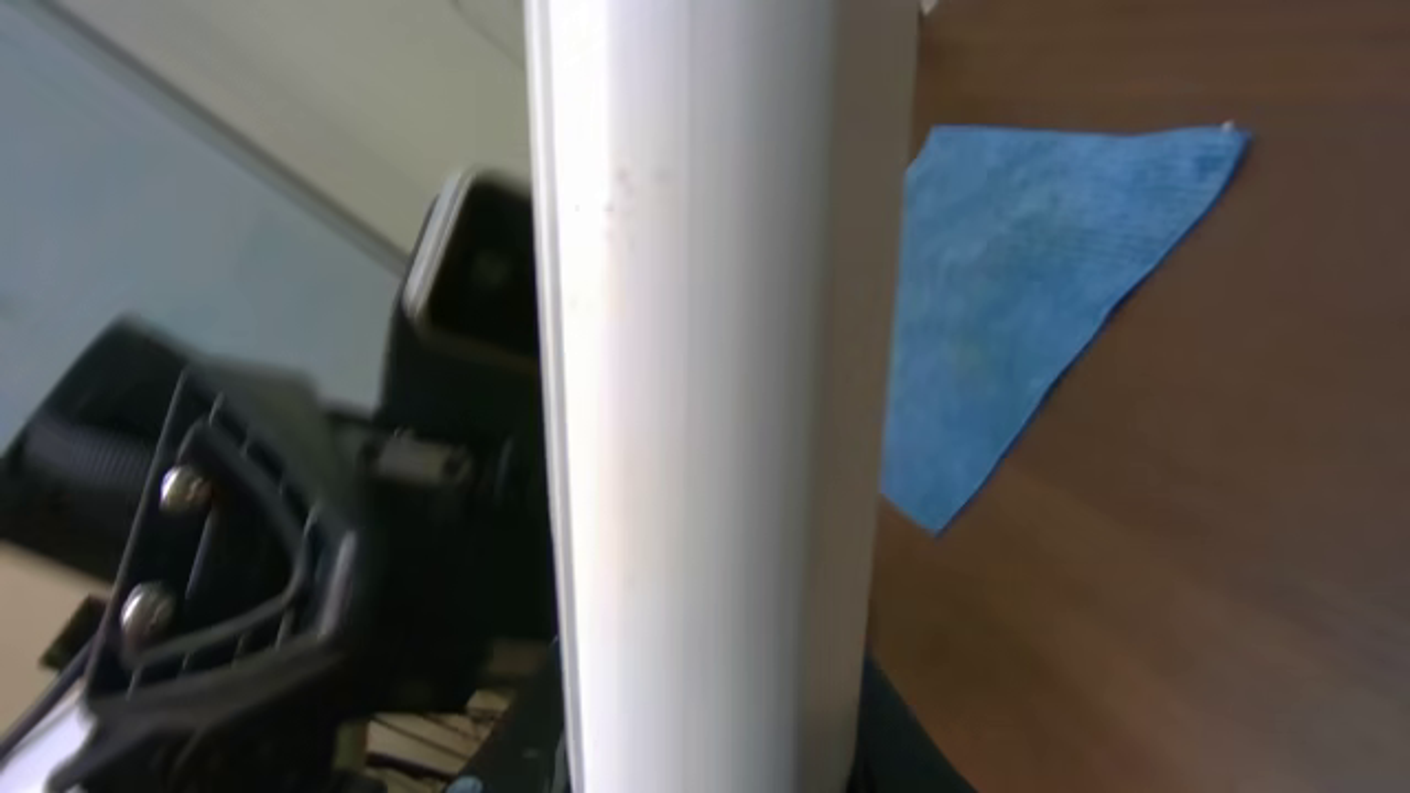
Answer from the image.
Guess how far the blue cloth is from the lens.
Around 20 inches.
